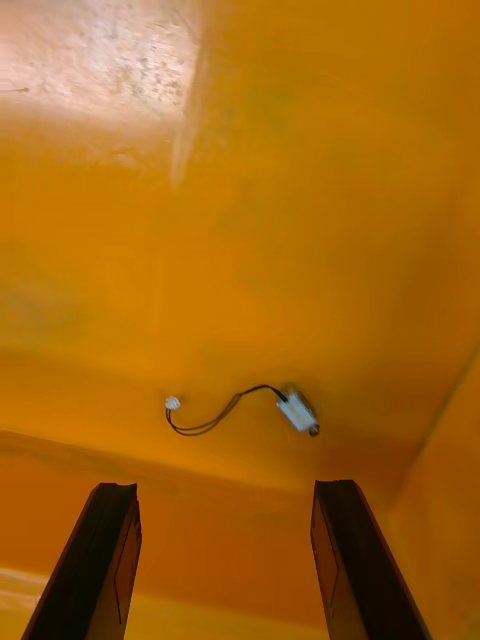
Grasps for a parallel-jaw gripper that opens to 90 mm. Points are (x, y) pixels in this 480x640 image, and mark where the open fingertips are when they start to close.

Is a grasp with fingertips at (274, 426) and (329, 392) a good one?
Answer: Yes

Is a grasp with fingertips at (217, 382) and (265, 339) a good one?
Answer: No

